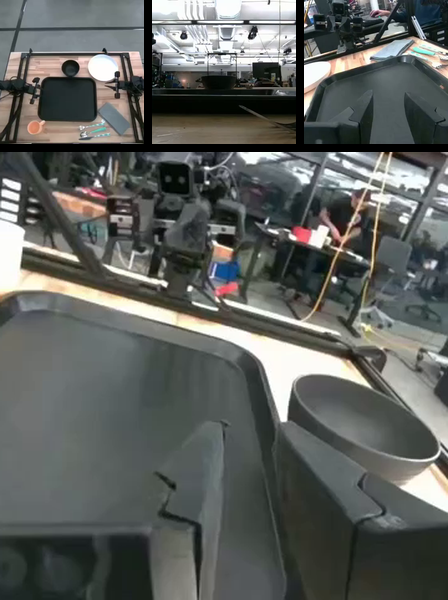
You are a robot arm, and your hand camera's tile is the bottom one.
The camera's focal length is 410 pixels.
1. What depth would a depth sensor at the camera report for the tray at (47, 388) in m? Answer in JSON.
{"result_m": 0.399}
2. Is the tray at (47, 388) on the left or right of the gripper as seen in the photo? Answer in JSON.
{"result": "left"}
